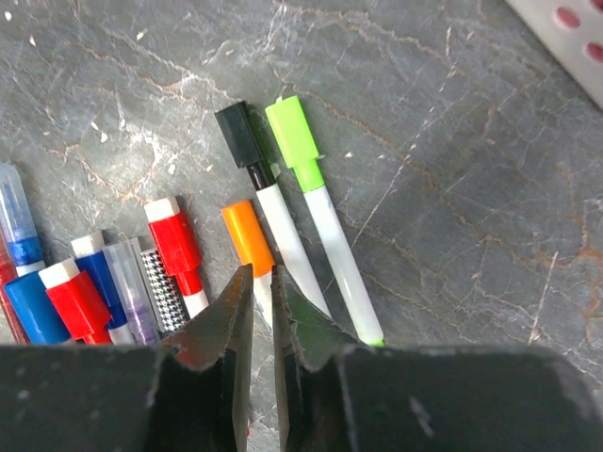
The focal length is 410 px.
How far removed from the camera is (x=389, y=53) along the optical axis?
6.13 inches

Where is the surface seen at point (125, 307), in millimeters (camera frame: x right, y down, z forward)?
(-74, 34, 166)

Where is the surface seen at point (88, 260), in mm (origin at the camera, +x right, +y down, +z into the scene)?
(-87, 14, 158)

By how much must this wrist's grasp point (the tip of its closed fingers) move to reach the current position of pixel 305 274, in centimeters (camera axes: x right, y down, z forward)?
(1.6, 0.2, 1.7)

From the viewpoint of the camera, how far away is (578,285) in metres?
0.172

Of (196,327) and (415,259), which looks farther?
(415,259)

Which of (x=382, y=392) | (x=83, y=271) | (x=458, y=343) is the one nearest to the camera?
(x=382, y=392)

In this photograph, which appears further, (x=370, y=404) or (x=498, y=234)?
(x=498, y=234)

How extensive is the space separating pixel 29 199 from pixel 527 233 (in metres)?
0.207

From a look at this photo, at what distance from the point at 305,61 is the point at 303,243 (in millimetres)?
71

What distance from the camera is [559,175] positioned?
0.537ft

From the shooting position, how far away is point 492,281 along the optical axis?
172mm

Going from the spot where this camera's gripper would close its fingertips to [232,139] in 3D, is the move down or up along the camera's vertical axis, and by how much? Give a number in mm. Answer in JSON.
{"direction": "up", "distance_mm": 50}

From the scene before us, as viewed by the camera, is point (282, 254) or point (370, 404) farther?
point (282, 254)

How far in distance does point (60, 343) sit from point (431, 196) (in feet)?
0.528

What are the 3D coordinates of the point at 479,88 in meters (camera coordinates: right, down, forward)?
(0.066, -0.051, 0.158)

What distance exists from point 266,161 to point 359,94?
0.044m

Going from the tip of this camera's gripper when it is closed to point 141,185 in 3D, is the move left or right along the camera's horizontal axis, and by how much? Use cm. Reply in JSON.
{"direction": "left", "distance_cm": 5.2}

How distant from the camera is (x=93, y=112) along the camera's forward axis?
16.0 centimetres

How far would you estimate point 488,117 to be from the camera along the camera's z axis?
16.0 centimetres

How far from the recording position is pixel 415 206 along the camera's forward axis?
16.6 centimetres

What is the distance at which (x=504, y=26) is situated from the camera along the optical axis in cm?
15.4

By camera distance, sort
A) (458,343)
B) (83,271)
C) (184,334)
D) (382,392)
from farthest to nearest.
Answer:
(458,343) → (83,271) → (184,334) → (382,392)

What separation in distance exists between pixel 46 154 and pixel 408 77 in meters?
0.150

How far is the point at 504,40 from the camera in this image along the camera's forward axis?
0.155m

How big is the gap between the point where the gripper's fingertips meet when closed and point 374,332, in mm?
55

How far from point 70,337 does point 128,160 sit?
77 millimetres
